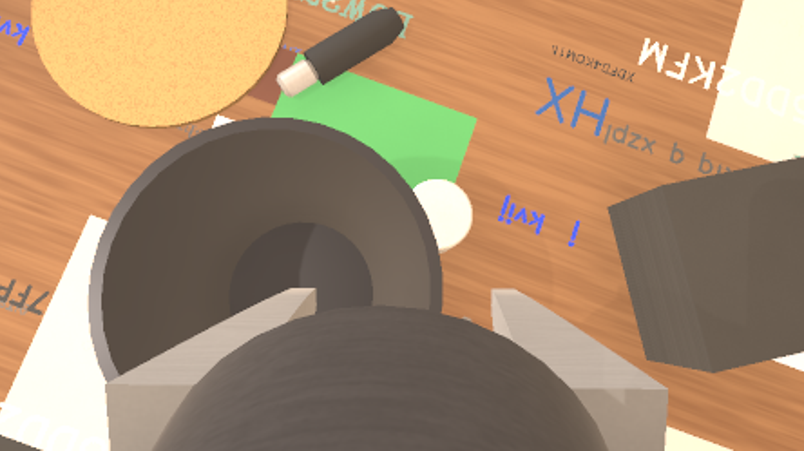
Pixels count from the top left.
In the end effector's frame, where vertically is the coaster near x=160, y=9 compared with the gripper's line of pointing? Use a full sentence.
In the gripper frame, the coaster near x=160, y=9's up/down displacement from the approach line is 0.052 m up.
With depth held fixed, what translation aligns the gripper with the plug? Use a full sentence.
Centering the claw on the plug means moving it 0.027 m left and 0.037 m up.
In this wrist-cam shot, is the cup on the left or the right side of the fingers? Use a full sentence.
To reach the cup, the hand has to go left.
Which side of the fingers is the coaster near x=160, y=9 on, and how far over? Use a full sentence.
The TCP must translate sideways to align with the coaster near x=160, y=9, by 0.098 m left.
How far does the hand need to go straight ahead to be even with the cup? Use a full sentence.
Only counting the approach direction, the cup is forward of the fingertip plane by 0.115 m.
Determine which is closer to the fingertips between the block near x=746, y=265 and the cylinder. Use a full sentence.
Considering the block near x=746, y=265 and the cylinder, the one nearest the gripper tips turns out to be the cylinder.
Need the left-right offset of the surface at x=285, y=91 wrt the fingertips. Use a full sentence.
To be in line with the surface at x=285, y=91, the fingertips should slide 0.048 m left.
